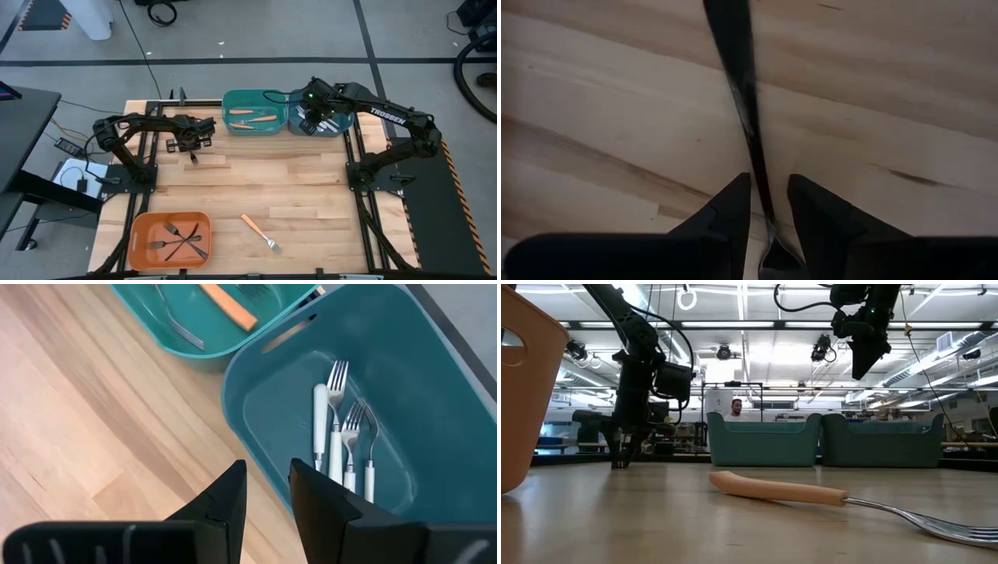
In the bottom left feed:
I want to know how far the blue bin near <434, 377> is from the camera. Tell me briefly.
Approximately 22.6 centimetres.
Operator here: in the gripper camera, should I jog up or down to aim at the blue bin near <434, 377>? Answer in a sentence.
It has to go up to point at the blue bin near <434, 377>.
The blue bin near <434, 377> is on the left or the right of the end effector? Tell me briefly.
Right!
